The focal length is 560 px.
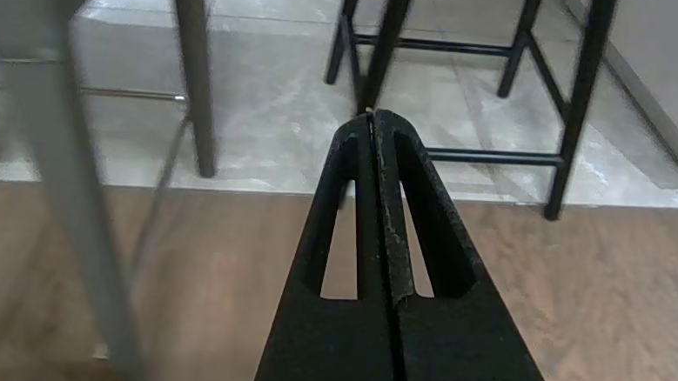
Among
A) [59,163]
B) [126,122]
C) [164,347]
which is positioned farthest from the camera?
[126,122]

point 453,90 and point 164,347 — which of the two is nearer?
point 164,347

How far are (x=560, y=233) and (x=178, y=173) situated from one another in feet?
2.320

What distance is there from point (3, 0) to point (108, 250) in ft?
0.823

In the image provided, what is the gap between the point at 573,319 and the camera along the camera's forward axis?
911mm

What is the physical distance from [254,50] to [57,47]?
3.292 feet

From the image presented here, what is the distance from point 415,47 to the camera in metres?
1.191

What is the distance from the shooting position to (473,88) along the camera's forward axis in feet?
4.356

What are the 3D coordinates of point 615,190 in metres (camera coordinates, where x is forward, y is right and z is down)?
(1.126, 0.553, -0.002)

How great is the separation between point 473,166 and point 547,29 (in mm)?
669

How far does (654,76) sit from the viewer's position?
1.195 m

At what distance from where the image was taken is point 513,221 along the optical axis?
104.0 centimetres

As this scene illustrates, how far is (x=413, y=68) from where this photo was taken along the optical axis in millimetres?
1351

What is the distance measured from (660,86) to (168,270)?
41.43 inches

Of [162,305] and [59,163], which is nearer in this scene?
[59,163]

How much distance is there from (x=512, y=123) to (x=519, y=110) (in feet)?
0.180

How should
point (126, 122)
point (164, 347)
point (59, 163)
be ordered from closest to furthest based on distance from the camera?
point (59, 163)
point (164, 347)
point (126, 122)

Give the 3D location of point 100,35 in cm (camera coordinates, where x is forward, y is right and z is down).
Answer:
(128.8, -56.7, -36.9)

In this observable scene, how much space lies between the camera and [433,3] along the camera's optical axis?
5.241 ft

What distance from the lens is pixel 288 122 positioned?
1.158 meters

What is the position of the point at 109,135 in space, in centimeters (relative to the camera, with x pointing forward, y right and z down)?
(107.0, -44.7, -10.8)

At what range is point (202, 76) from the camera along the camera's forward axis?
2.741ft

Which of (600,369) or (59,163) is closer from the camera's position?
(59,163)
